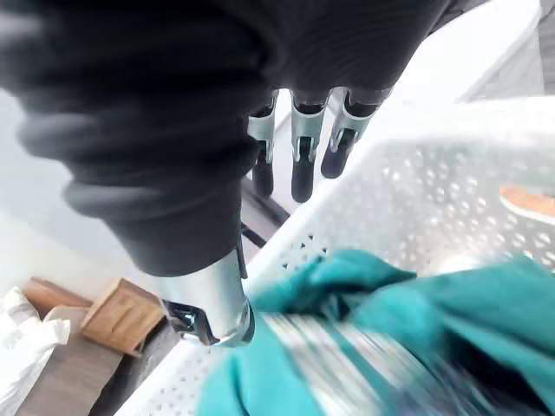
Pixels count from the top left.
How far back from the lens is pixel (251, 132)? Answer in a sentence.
The depth of pixel (251, 132) is 13.5 centimeters.
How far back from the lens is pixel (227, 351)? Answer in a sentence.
The depth of pixel (227, 351) is 18.1 centimeters.
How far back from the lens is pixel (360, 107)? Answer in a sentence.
The depth of pixel (360, 107) is 10.9 centimeters.
